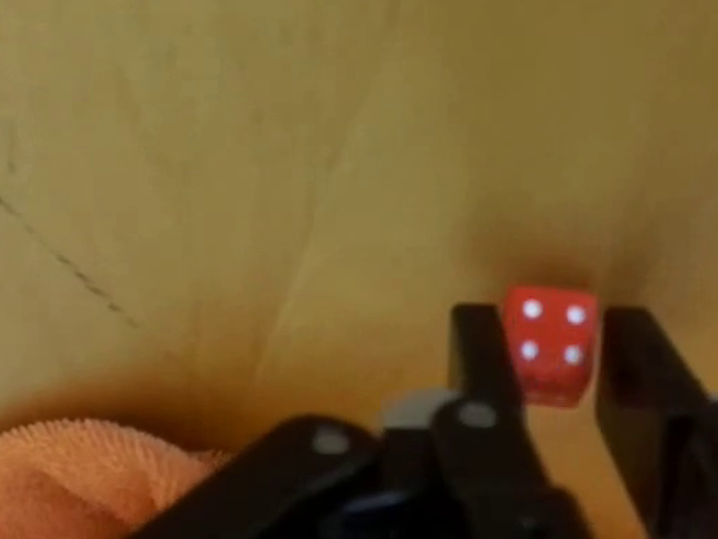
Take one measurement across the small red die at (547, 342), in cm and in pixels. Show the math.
Physical size: about 1.9 cm
Edges: (542, 406), (553, 288)
Apparent size = sqrt((553 - 542)^2 + (406 - 288)^2) = 119 px
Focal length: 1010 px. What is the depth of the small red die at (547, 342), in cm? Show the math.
Depth = focal length * physical size / apparent size = 1010 * 1.9 / 119 = 16.1 cm
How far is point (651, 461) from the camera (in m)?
0.141
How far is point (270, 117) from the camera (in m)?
0.157
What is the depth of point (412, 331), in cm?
19.0
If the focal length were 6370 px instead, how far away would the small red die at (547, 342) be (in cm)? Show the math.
Depth = focal length * physical size / apparent size = 6370 * 1.9 / 119 = 101.7 cm
